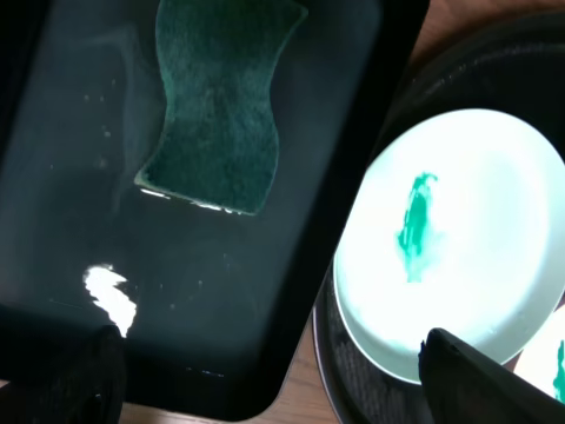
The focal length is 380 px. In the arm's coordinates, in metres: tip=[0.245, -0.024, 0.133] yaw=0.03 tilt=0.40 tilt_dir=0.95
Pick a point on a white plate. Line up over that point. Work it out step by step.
White plate: at (467, 177)
Spot straight below the gripper: (214, 235)
Gap right in the image ≈ 0.171 m
Gap up in the image ≈ 0.035 m
Image right, in the arm's axes = (cos(yaw), sin(yaw)) = (cos(0.03), sin(0.03)) = (1.000, 0.030)
Image up, in the arm's axes = (-sin(yaw), cos(yaw)) = (-0.030, 1.000)
Move = gap right · image right + gap up · image up = 0.171 · (1.000, 0.030) + 0.035 · (-0.030, 1.000) = (0.170, 0.040) m
Goal = tip + move = (0.245, -0.024) + (0.170, 0.040) = (0.415, 0.016) m
Distance to move = √(0.170² + 0.040²) = 0.175 m
Lined up to begin with (within 0.02 m)? 0.175 ≥ 0.02, so no
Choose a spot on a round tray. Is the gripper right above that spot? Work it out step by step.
Round tray: at (531, 68)
Spot straight below the gripper: (214, 235)
Gap right in the image ≈ 0.215 m
Gap up in the image ≈ 0.110 m
Image right, in the arm's axes = (cos(yaw), sin(yaw)) = (cos(0.03), sin(0.03)) = (1.000, 0.030)
Image up, in the arm's axes = (-sin(yaw), cos(yaw)) = (-0.030, 1.000)
Move = gap right · image right + gap up · image up = 0.215 · (1.000, 0.030) + 0.110 · (-0.030, 1.000) = (0.212, 0.116) m
Goal = tip + move = (0.245, -0.024) + (0.212, 0.116) = (0.457, 0.092) m
Distance to move = √(0.212² + 0.116²) = 0.242 m
Lined up (within 0.02 m)? 0.242 ≥ 0.02, so no
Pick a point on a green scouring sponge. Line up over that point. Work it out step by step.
Green scouring sponge: at (221, 37)
Spot straight below the gripper: (214, 235)
Gap right in the image ≈ 0.002 m
Gap up in the image ≈ 0.106 m
Image right, in the arm's axes = (cos(yaw), sin(yaw)) = (cos(0.03), sin(0.03)) = (1.000, 0.030)
Image up, in the arm's axes = (-sin(yaw), cos(yaw)) = (-0.030, 1.000)
Move = gap right · image right + gap up · image up = 0.002 · (1.000, 0.030) + 0.106 · (-0.030, 1.000) = (-0.001, 0.106) m
Goal = tip + move = (0.245, -0.024) + (-0.001, 0.106) = (0.244, 0.082) m
Distance to move = √((-0.001)² + 0.106²) = 0.106 m
Lined up to begin with (within 0.02 m)? 0.106 ≥ 0.02, so no
